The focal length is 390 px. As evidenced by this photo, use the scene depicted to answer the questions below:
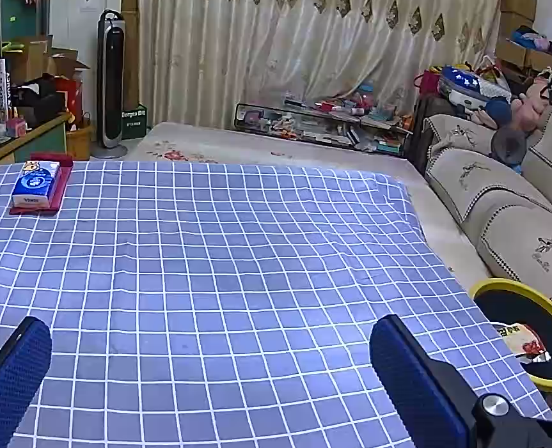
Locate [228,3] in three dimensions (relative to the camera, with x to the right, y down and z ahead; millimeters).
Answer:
(-286, -1591, 2514)

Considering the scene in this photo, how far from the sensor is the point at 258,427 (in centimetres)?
26.2

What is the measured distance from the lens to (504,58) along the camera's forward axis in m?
2.328

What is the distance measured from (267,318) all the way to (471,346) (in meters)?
0.222

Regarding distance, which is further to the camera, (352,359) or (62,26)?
(62,26)

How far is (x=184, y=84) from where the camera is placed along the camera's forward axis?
2785 millimetres

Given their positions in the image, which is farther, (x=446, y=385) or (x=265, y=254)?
(x=265, y=254)

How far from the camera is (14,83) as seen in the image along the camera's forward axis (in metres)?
1.626

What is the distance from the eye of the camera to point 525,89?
219.8cm

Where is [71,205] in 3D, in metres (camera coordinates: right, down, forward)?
(-0.267, -0.024, 0.470)

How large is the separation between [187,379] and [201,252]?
0.569ft

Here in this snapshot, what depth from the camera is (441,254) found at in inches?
62.04

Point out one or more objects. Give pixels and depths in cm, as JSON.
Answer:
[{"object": "checked tablecloth", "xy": [197, 279], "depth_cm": 39.4}, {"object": "blue tissue pack", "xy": [37, 185], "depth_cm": 43.5}]

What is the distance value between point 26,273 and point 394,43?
9.679ft

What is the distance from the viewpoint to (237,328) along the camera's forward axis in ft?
1.134

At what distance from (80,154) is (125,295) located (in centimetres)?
218.6

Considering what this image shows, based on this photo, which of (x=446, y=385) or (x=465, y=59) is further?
(x=465, y=59)

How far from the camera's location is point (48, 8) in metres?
1.895
